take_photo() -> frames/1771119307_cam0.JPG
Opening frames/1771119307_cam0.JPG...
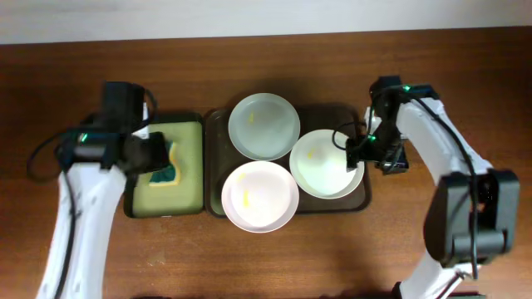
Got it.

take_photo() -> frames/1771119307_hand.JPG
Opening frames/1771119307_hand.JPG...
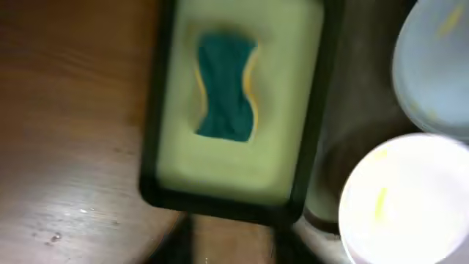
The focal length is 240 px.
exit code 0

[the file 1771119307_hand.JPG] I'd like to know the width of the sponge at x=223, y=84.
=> 5.8 cm
